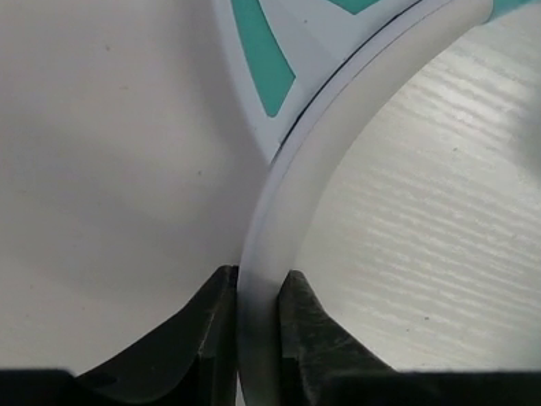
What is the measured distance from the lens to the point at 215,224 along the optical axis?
15.1cm

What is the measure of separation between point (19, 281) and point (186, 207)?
0.054 m

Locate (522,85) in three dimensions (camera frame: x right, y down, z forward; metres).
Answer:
(0.068, -0.031, 0.143)

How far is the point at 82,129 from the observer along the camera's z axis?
14.7 cm

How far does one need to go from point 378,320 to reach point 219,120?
0.073 m

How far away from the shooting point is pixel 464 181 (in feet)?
0.486

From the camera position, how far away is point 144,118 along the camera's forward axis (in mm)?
146

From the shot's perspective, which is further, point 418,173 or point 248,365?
point 418,173

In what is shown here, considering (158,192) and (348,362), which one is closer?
(348,362)

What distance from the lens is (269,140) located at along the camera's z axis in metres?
0.122

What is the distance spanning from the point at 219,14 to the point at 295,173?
40 millimetres

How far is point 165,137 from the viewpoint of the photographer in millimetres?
147

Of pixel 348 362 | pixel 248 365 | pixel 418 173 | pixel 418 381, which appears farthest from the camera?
pixel 418 173

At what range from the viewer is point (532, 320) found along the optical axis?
0.509ft

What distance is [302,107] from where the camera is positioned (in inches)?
4.77

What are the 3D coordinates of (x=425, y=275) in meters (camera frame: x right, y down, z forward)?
(0.045, 0.021, 0.153)

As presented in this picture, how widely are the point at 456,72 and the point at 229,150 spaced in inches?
2.53

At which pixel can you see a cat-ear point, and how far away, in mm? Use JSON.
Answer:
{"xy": [277, 7], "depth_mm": 121}
